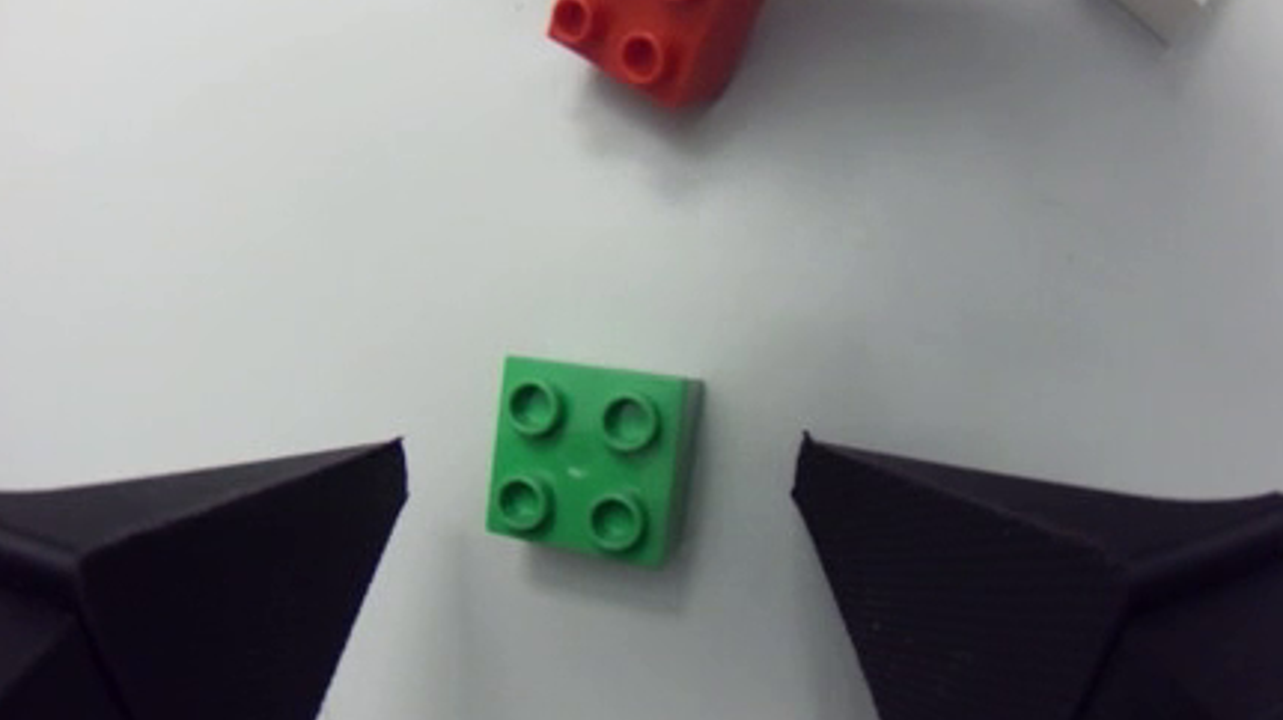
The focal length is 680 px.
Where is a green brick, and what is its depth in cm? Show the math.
Pixel: (590, 420)
Endpoints: (495, 447), (686, 474)
Apparent span = √((686 − 495)² + (474 − 447)²) = 193 px
Physical span ≈ 3.2 cm
Distance = focal length × physical span ÷ apparent span = 680 × 3.2 ÷ 193 = 11.3 cm
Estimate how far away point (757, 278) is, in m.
0.122
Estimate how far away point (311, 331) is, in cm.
15.1
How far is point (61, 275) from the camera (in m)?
0.195
